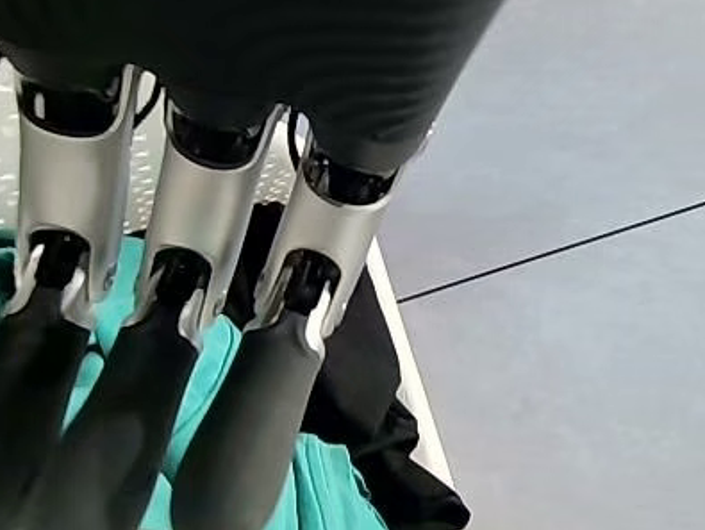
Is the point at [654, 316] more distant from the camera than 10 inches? Yes.
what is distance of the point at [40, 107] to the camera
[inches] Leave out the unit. 2.9
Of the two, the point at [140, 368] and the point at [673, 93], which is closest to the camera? point at [140, 368]
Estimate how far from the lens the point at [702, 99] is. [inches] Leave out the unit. 25.4
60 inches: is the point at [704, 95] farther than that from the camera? No.
